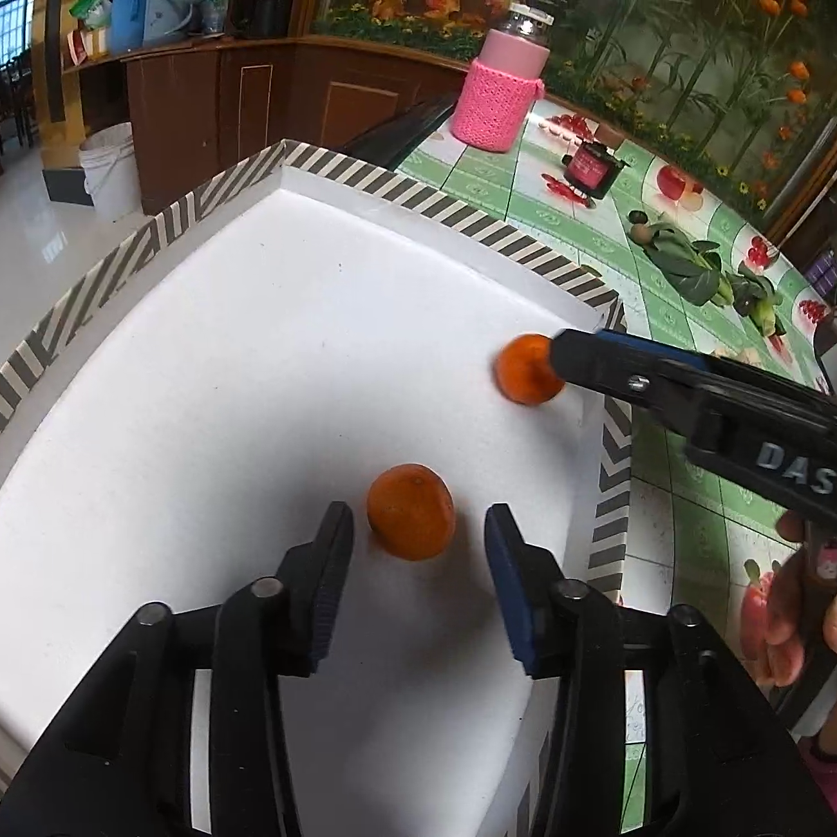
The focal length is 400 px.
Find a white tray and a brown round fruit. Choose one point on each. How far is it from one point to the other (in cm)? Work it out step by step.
White tray: pixel (312, 335), depth ≈ 16.8 cm
Brown round fruit: pixel (409, 498), depth ≈ 12.0 cm
Gap in the image plane ≈ 7.5 cm
Depth gap = 16.8 − 12.0 = 4.8 cm
Straight-line distance = √(gap in the image plane² + depth gap²) = √(7.5² + 4.8²) = 8.9 cm
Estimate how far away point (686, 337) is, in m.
0.285
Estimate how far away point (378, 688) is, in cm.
11.0
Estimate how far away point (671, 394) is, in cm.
9.3
